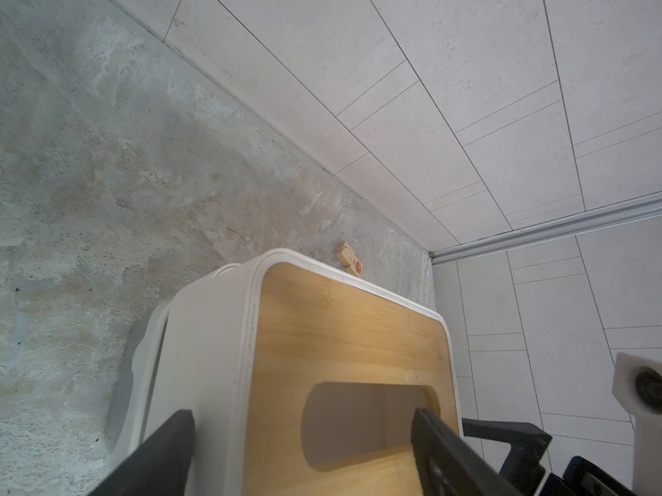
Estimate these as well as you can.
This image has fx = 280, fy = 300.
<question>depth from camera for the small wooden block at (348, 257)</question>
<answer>48.1 centimeters</answer>
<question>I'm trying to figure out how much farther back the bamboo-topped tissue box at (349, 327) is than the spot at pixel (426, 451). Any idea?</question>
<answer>4.9 centimeters</answer>
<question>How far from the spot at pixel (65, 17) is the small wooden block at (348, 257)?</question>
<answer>42.4 centimeters</answer>
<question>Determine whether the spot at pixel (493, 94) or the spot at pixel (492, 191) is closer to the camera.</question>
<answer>the spot at pixel (493, 94)</answer>
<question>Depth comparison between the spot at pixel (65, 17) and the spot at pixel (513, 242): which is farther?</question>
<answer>the spot at pixel (513, 242)</answer>
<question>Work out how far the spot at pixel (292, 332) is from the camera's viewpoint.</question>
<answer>10.8 centimeters</answer>
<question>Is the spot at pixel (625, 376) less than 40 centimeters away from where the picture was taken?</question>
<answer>yes</answer>
